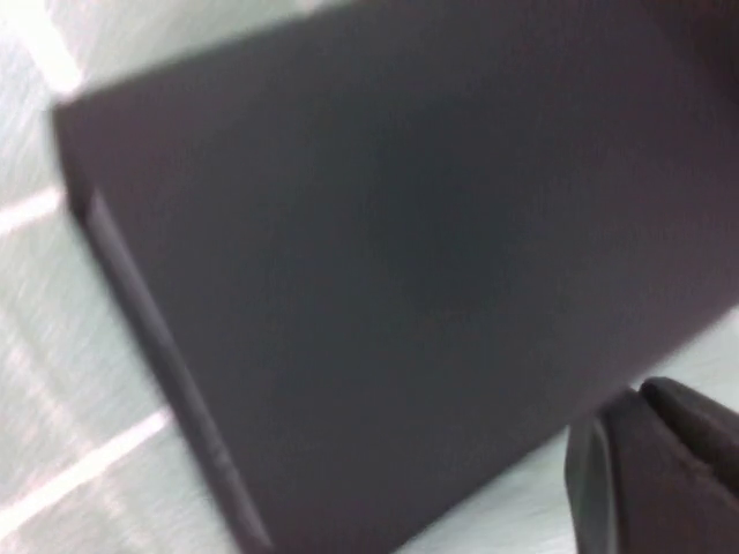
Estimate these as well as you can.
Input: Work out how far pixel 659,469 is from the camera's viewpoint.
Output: approximately 0.084 m
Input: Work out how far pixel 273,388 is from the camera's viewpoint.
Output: approximately 0.086 m
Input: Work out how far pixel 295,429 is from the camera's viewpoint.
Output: approximately 0.086 m
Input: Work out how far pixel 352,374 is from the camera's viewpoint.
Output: approximately 0.089 m
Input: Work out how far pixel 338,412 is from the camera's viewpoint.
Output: approximately 0.088 m
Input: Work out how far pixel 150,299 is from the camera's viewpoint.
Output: approximately 0.084 m
